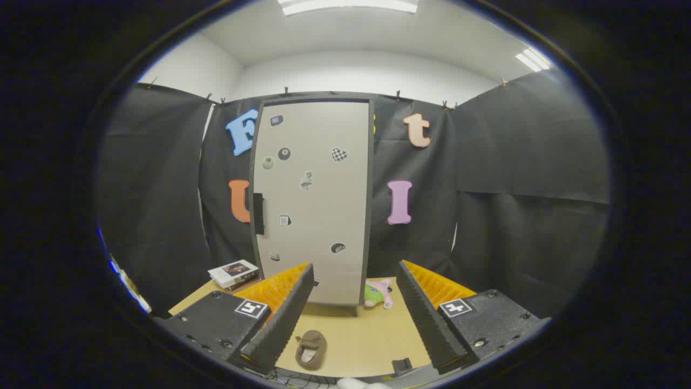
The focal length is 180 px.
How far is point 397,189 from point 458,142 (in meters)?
0.636

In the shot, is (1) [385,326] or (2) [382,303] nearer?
(1) [385,326]

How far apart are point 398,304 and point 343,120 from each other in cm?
90.0

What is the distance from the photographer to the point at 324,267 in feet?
1.888

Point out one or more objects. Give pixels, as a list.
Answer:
- worktop [356,337]

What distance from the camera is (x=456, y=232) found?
115.6 centimetres

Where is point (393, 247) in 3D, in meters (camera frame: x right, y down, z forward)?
(0.324, 0.393, 1.264)

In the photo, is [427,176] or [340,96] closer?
[340,96]

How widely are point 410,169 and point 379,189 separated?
0.280m

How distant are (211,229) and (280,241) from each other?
992mm

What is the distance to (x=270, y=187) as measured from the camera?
548mm

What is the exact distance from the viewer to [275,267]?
572 mm

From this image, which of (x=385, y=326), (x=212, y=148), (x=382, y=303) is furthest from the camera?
(x=212, y=148)

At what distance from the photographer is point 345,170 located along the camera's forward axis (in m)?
0.549

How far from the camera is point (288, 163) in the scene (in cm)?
54.4

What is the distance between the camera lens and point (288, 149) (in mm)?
540

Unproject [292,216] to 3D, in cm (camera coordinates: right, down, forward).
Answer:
(-19.0, 5.8, 55.8)

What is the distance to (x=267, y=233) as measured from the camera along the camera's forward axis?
56.0cm
